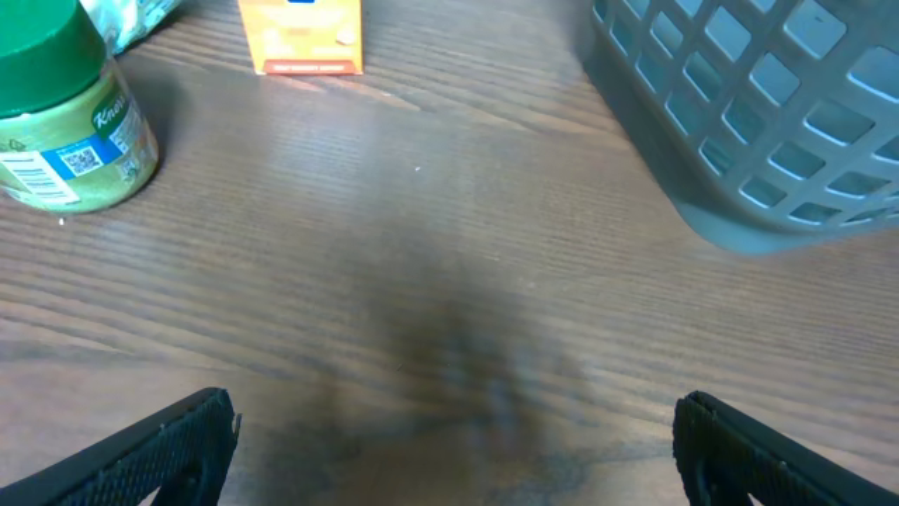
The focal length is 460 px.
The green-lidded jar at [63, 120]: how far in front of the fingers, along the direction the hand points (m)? Close to 0.114 m.
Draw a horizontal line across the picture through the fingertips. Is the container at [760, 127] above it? Yes.
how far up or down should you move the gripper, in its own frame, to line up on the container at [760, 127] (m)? You'd move 0.036 m up.
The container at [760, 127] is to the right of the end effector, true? yes
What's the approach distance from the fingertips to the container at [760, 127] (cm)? About 12.8 cm.
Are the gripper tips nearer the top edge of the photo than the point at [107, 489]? Yes.
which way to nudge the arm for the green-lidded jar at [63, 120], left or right Left, that's it.
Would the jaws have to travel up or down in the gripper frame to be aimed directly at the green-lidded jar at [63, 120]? Move the gripper up.
